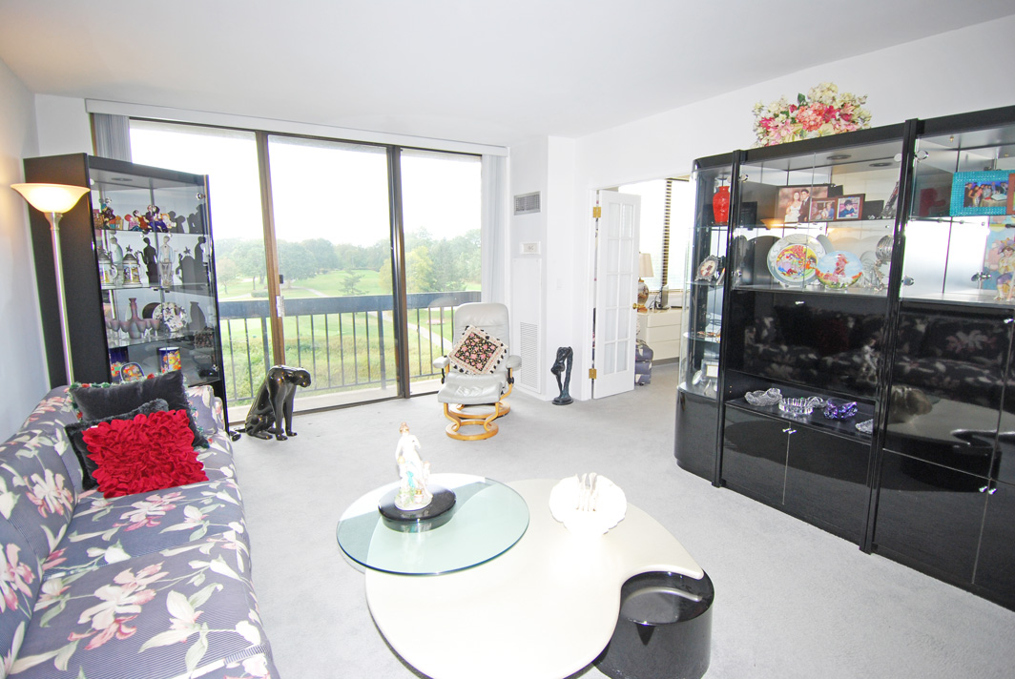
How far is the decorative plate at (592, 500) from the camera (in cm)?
203.0
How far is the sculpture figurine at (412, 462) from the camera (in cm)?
203.8
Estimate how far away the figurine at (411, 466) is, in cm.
203.8
